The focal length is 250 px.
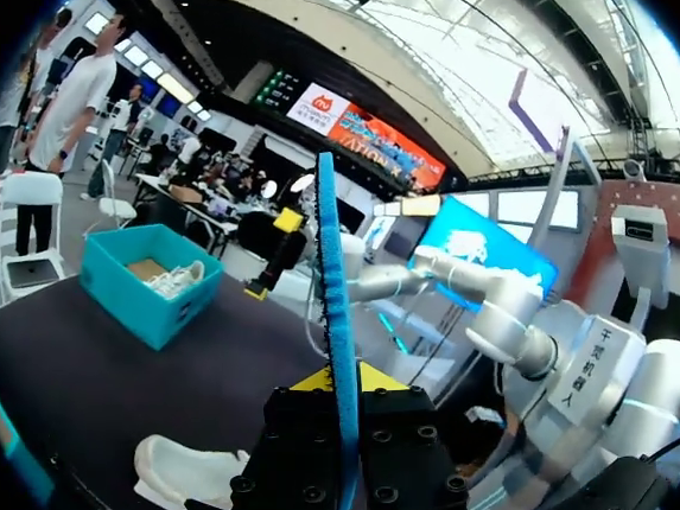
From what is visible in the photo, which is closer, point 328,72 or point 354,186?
point 328,72

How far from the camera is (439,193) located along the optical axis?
6267 millimetres

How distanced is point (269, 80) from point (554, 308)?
7.81 meters

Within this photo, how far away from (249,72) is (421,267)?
25.859 ft

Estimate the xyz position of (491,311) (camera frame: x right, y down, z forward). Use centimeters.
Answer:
(30.6, 11.1, 43.1)

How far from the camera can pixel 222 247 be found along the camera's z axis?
7.866 ft

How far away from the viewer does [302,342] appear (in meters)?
0.90

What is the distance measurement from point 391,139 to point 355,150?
103.0cm

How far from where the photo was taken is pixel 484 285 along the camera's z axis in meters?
0.49

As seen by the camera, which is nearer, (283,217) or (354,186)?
(283,217)

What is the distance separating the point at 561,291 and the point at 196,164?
6.50m

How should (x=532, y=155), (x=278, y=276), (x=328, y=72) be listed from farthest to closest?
1. (x=328, y=72)
2. (x=532, y=155)
3. (x=278, y=276)

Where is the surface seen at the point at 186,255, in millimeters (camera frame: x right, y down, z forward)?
(-512, -4, 728)

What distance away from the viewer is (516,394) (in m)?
0.49

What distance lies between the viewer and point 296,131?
6343mm

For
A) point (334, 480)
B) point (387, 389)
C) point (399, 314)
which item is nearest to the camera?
point (334, 480)

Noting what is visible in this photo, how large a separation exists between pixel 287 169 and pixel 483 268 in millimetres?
6721

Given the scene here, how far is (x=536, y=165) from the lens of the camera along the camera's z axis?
3643 millimetres

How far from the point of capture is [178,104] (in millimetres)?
4974

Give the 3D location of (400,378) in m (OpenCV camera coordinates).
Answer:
(0.548, 1.131, 2.050)

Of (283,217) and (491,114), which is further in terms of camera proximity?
(491,114)

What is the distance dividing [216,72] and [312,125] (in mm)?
3642

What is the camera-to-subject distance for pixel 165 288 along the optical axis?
0.51 m
